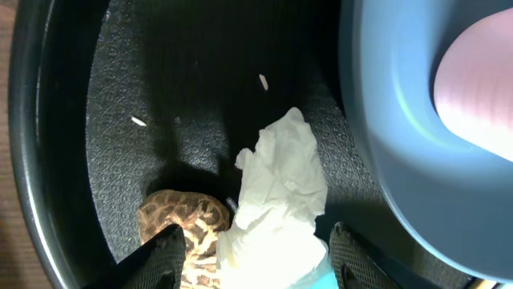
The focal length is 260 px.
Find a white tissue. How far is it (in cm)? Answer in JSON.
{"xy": [271, 251], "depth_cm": 9.4}
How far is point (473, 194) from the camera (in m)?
0.133
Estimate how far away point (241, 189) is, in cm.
9.5
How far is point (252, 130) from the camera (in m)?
0.120
